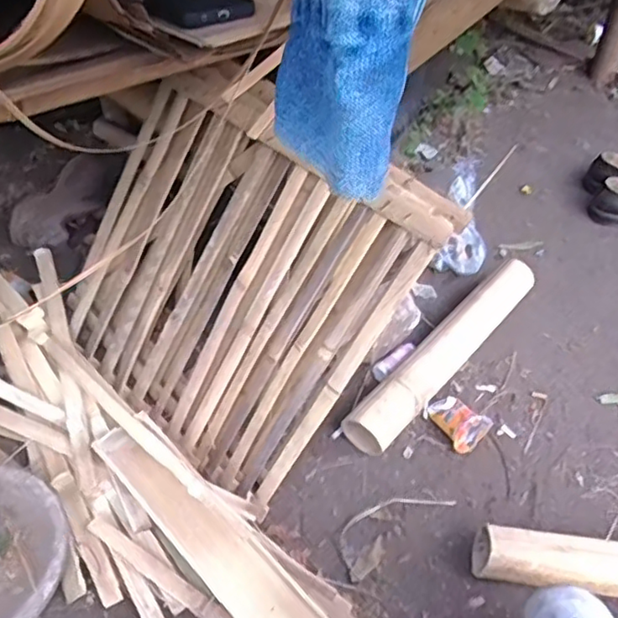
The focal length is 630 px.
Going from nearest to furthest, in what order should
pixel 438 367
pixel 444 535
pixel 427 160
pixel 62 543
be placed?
pixel 62 543, pixel 444 535, pixel 438 367, pixel 427 160

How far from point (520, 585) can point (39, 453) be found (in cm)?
69.8

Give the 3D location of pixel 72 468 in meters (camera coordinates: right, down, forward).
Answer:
(-0.339, 0.230, 0.900)

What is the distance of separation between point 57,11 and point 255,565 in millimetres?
713

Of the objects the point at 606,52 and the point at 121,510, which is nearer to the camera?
the point at 121,510

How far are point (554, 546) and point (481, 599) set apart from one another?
121 millimetres

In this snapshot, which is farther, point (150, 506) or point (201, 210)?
point (201, 210)

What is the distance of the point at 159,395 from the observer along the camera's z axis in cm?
97.5

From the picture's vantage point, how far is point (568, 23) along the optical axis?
6.178 ft

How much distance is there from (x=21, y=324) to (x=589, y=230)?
44.56 inches

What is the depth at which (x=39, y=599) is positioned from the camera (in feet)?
2.488

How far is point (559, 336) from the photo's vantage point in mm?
1166

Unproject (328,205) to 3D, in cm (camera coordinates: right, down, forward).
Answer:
(2.6, -13.6, 82.1)

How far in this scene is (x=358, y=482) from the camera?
94.9 cm

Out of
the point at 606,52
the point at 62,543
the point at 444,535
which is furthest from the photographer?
the point at 606,52

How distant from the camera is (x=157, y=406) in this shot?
97.2 cm

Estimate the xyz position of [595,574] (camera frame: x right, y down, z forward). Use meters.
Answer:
(0.378, 0.350, 0.826)

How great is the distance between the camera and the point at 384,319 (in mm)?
788

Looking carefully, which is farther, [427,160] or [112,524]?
[427,160]

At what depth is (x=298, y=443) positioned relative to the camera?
850 mm

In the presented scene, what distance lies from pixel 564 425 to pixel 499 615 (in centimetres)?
35.1

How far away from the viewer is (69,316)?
108.3cm

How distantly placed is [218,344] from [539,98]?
4.060 ft
